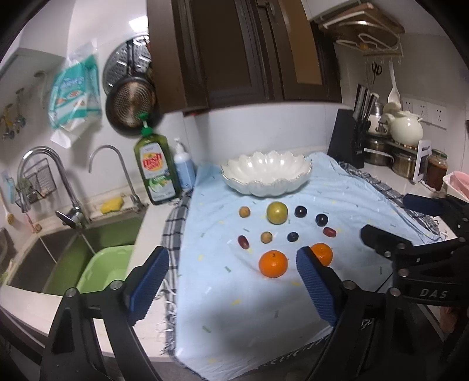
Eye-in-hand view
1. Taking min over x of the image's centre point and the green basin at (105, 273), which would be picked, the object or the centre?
the object
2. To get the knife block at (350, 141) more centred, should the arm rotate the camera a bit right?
yes
